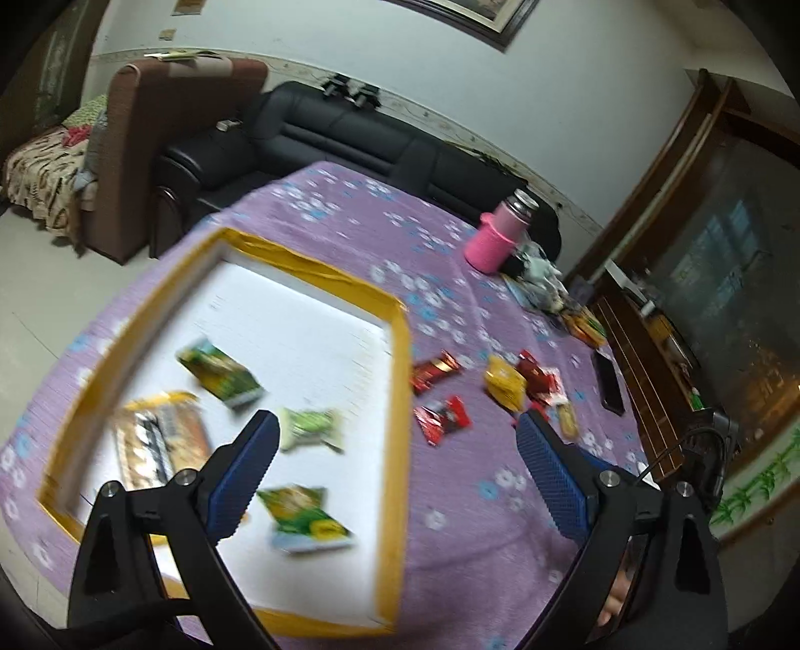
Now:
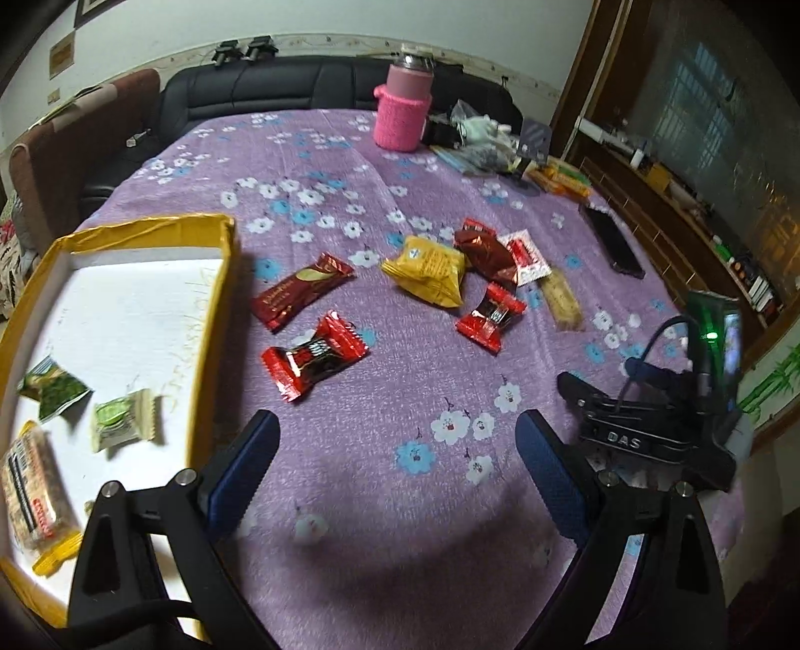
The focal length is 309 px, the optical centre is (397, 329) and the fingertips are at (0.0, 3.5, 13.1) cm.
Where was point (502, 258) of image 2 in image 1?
[542, 384]
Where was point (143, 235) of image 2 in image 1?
[319, 276]
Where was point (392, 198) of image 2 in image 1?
[480, 318]
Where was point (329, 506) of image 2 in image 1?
[445, 509]
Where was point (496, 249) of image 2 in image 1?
[541, 378]
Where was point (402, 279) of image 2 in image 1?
[492, 385]
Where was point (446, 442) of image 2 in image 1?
[502, 486]
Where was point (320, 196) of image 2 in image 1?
[439, 301]
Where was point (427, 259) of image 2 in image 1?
[510, 378]
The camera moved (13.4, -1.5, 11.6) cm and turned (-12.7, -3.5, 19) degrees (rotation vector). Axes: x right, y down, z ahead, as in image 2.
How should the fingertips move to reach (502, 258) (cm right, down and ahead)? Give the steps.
Match in image 1: (542, 384)
Lens distortion: too large to triangulate
Estimated depth ~ 25.3 cm
Right of the camera ~ 9.2 cm
Down from the camera ~ -6.2 cm
Offset = (right, down, depth) - fingertips = (9.2, -6.2, 25.3) - (0.0, 3.5, 13.1) = (9.2, -9.7, 12.2) cm
Is that point where the fingertips would close? no
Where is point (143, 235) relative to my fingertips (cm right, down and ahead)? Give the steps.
Match in image 1: (319, 276)
Lens distortion: too large to triangulate
Estimated depth ~ 19.2 cm
Right of the camera ~ -22.3 cm
Down from the camera ~ -8.3 cm
Offset = (right, down, depth) - fingertips = (-22.3, -8.3, 19.2) - (0.0, 3.5, 13.1) = (-22.3, -11.8, 6.1) cm
Is that point where the fingertips would close? no
